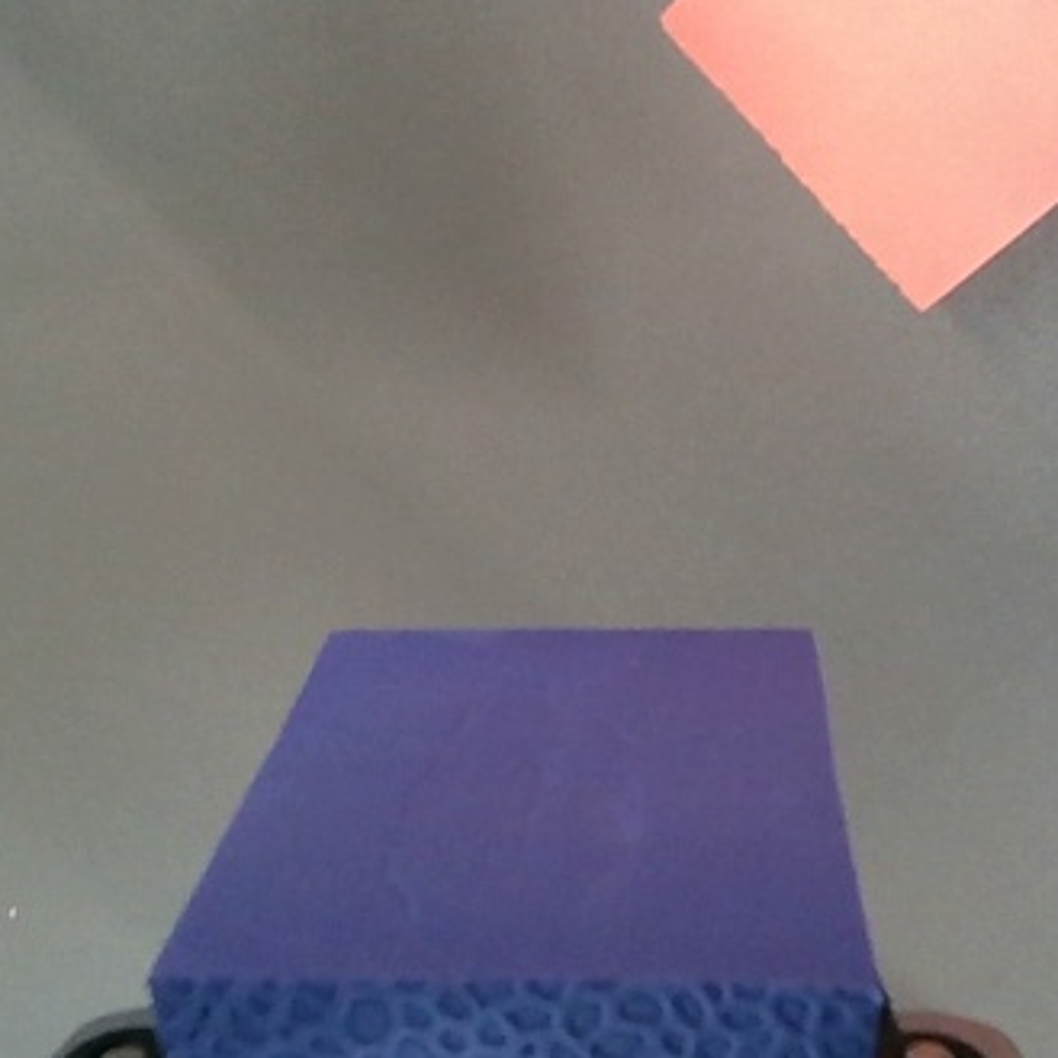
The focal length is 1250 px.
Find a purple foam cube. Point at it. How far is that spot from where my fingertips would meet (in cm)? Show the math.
Where the fingertips would meet: pixel (562, 986), depth: about 16.4 cm
Purple foam cube: pixel (519, 985), depth: about 9.9 cm
Forward = object depth - fingertip depth = 9.9 - 16.4 = -6.5 cm
Right of the fingertips: about 0.1 cm
Down from the fingertips: about -2.5 cm
Distance = sqrt(forward^2 + right^2 + down^2) = sqrt((-6.5)^2 + 0.1^2 + (-2.5)^2) = 7.0 cm
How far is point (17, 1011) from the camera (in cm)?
41.1
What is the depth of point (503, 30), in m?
0.239
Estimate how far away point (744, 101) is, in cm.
18.2
